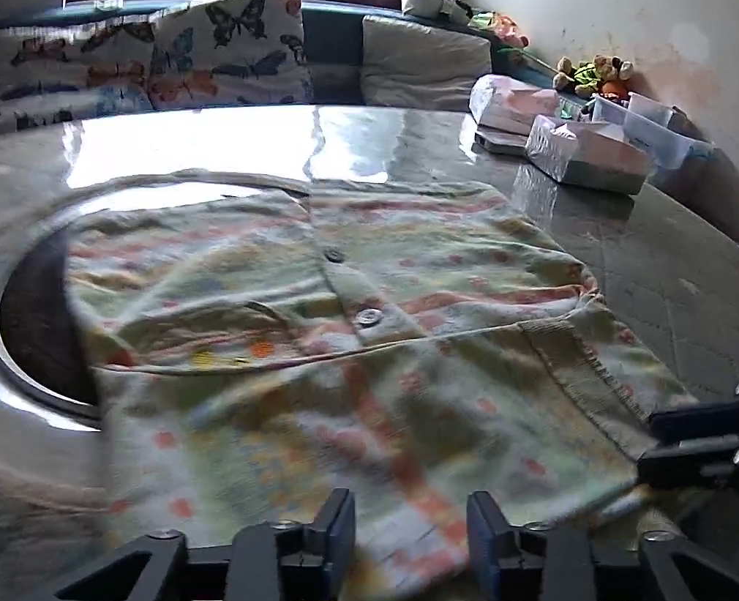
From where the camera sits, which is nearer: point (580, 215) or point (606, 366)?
point (606, 366)

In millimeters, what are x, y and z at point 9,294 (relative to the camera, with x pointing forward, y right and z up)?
(271, -213, 10)

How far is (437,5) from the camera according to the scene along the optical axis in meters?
2.164

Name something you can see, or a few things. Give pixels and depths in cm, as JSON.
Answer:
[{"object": "tabletop", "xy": [664, 266], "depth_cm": 43.3}, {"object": "small pale green garment", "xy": [378, 361], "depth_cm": 23.1}]

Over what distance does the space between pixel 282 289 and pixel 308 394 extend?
0.104 metres

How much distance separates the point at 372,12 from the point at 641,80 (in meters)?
1.139

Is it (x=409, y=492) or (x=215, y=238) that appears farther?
(x=215, y=238)

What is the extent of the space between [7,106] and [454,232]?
5.527 ft

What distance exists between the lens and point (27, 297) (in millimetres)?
271

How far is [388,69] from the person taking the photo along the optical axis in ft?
6.799

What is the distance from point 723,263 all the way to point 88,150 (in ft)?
2.125

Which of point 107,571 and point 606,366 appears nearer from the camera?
point 107,571

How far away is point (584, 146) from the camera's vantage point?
1.770ft

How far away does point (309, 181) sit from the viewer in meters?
0.446

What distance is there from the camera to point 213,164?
1.490ft

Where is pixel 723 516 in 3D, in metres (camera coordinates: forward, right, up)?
(0.205, 0.170, -0.099)

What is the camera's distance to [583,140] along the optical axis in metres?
0.540

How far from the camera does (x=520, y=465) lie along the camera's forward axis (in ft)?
0.641
